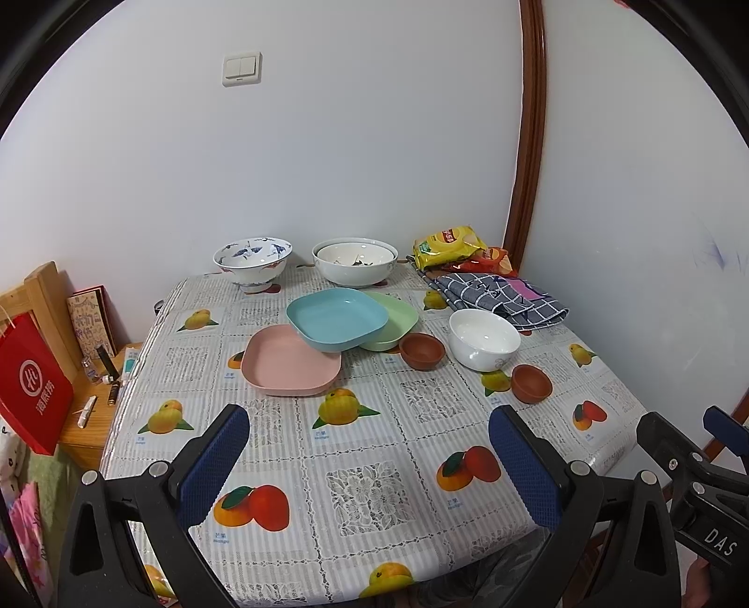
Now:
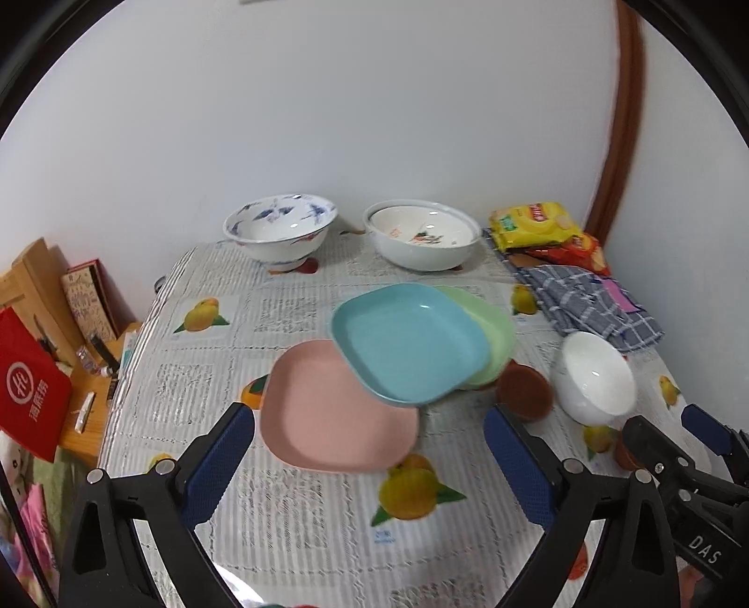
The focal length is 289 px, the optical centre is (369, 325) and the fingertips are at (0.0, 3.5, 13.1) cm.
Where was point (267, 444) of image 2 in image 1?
[245, 386]
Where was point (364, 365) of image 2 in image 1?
[308, 334]
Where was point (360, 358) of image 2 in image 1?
[305, 331]
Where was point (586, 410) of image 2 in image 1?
[478, 360]
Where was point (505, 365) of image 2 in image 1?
[407, 333]
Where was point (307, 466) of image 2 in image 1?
[271, 394]
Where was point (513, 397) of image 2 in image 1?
[414, 353]
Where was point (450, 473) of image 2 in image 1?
[368, 398]
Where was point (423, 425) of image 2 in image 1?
[349, 372]
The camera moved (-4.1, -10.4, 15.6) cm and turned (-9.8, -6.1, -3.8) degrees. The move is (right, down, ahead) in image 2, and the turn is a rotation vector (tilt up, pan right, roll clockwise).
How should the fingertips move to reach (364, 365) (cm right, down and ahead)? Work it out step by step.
Same point in image 1: (308, 334)
Lens distortion: small
With the camera's turn undone = (308, 334) rotated by (9.8, 6.1, 3.8) degrees = (340, 282)
Disparity in y = 282 - 365 = -83 px
Pixels from centre = 282 - 325 = -43 px
Depth = (focal length * move down - pixels from centre * move ahead) / disparity = (289 * (-10.4) - (-43) * 15.6) / (-83) = (-3005.6 - (-670.8)) / (-83) = -2334.8 / (-83) = 28.1 cm
Right of the camera = (x - centre x) * depth / focal length = (364 - 369) * 28.1 / 289 = -0.5 cm
Down from the camera = (y - centre y) * depth / focal length = (365 - 325) * 28.1 / 289 = 3.9 cm
Offset = (right, down, depth) - fingertips = (-0.5, 3.9, 28.1) - (0.0, 3.5, 13.1) = (-0.5, 0.4, 15.0) cm
Between the fingers? no
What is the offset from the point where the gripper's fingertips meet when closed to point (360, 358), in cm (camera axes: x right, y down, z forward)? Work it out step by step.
Same point in image 1: (305, 331)
Lens distortion: small
With the camera's turn undone = (305, 331) rotated by (9.8, 6.1, 3.8) degrees = (338, 278)
Disparity in y = 278 - 358 = -80 px
Pixels from centre = 278 - 325 = -47 px
Depth = (focal length * move down - pixels from centre * move ahead) / disparity = (289 * (-10.4) - (-47) * 15.6) / (-80) = (-3005.6 - (-733.2)) / (-80) = -2272.4 / (-80) = 28.4 cm
Right of the camera = (x - centre x) * depth / focal length = (360 - 369) * 28.4 / 289 = -0.9 cm
Down from the camera = (y - centre y) * depth / focal length = (358 - 325) * 28.4 / 289 = 3.2 cm
Offset = (right, down, depth) - fingertips = (-0.9, 3.2, 28.4) - (0.0, 3.5, 13.1) = (-0.9, -0.3, 15.3) cm
Between the fingers? no
